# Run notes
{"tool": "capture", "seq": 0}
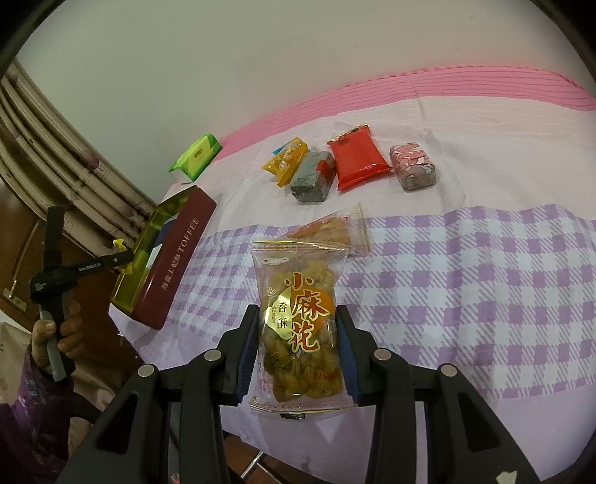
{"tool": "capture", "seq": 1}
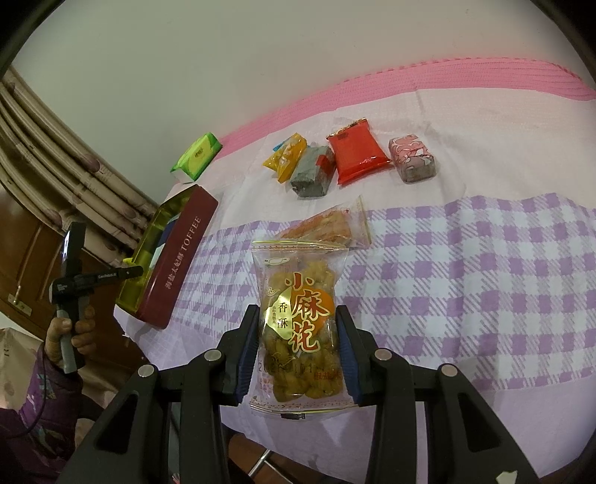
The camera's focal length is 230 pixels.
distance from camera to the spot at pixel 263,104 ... 0.501 m
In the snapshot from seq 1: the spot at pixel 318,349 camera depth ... 0.103 m
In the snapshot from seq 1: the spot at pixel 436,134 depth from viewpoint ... 0.195 m
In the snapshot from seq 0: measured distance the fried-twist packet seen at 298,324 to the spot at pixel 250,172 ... 0.318 m
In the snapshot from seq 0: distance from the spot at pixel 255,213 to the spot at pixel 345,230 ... 0.137 m
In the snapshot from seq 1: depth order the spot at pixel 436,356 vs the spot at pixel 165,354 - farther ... the spot at pixel 165,354
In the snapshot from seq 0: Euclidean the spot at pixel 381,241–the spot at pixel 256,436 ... 0.189 m
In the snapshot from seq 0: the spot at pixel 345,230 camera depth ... 0.195 m
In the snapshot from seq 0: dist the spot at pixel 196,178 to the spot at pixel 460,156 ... 0.567 m
